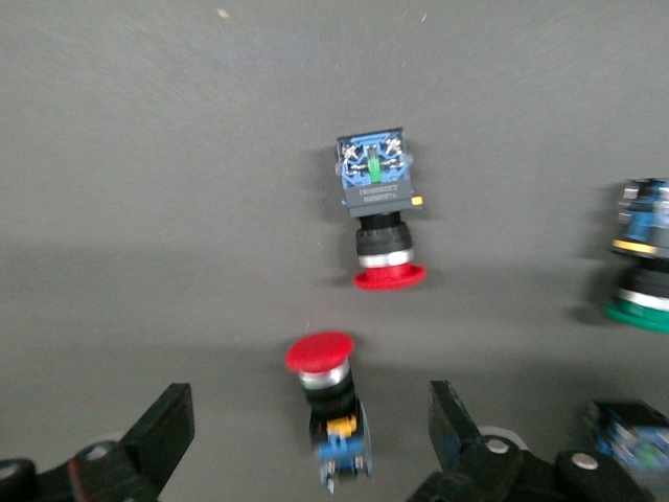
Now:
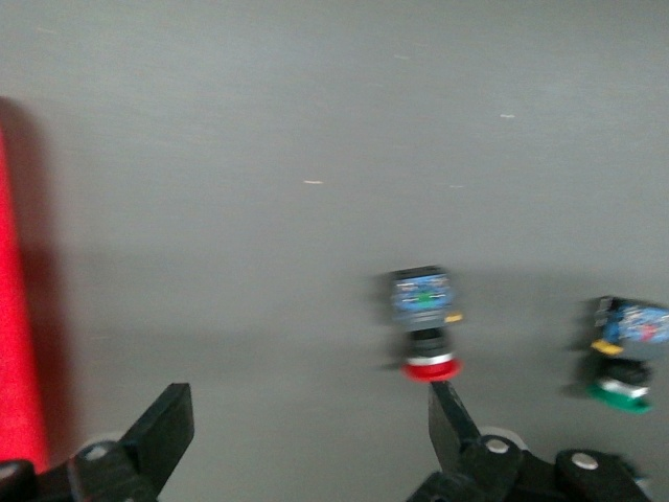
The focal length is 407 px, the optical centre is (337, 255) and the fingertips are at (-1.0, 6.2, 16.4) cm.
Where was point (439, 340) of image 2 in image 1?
[396, 231]
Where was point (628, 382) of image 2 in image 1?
[667, 291]
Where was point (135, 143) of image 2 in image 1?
out of view
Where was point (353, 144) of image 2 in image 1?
out of view
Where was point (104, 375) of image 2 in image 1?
out of view
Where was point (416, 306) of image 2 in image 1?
[363, 180]
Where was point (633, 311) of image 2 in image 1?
out of view
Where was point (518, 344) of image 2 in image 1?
[512, 250]
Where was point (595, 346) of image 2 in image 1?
[619, 246]
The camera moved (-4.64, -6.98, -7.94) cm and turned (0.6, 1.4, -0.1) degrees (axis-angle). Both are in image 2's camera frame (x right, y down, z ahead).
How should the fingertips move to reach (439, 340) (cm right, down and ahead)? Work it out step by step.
Match in image 1: (396, 231)
Lens distortion: small
Corrected for the turn = (396, 231) rotated by (-0.6, -1.4, 0.1) degrees = (386, 235)
Parallax in y = 235 − 340 = -105 px
Pixels from centre = 235 − 255 = -20 px
Depth = (focal length × move down − pixels from centre × move ahead) / parallax = (407 × (-6.98) − (-20) × (-7.94)) / (-105) = (-2840.86 − 158.8) / (-105) = -2999.66 / (-105) = 28.6 cm
Right of the camera = (x − centre x) × depth / focal length = (439 − 337) × 28.6 / 407 = 7.2 cm
Down from the camera = (y − centre y) × depth / focal length = (340 − 255) × 28.6 / 407 = 6.0 cm
From the fingertips = (right, down, depth) − fingertips = (7.2, 6.0, 28.6) − (-1.0, 6.2, 16.4) = (8.2, -0.2, 12.2) cm
Is that point where the fingertips would close? no
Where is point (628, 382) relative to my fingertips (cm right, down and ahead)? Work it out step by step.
Match in image 1: (667, 291)
Lens distortion: small
Corrected for the turn = (667, 291) rotated by (-0.6, -1.4, 0.1) degrees = (651, 295)
Parallax in y = 295 − 382 = -87 px
Pixels from centre = 295 − 255 = 40 px
Depth = (focal length × move down − pixels from centre × move ahead) / parallax = (407 × (-6.98) − 40 × (-7.94)) / (-87) = (-2840.86 − (-317.6)) / (-87) = -2523.26 / (-87) = 29.0 cm
Right of the camera ≈ 21.0 cm
Down from the camera ≈ 9.2 cm
From the fingertips = (right, down, depth) − fingertips = (21.0, 9.2, 29.0) − (-1.0, 6.2, 16.4) = (22.0, 3.0, 12.6) cm
Is that point where the fingertips would close? no
